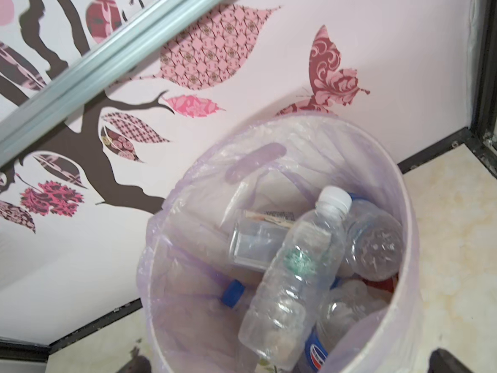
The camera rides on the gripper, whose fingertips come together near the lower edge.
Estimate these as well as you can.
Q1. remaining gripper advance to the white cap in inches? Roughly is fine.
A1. 8 in

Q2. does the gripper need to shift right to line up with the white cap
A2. yes

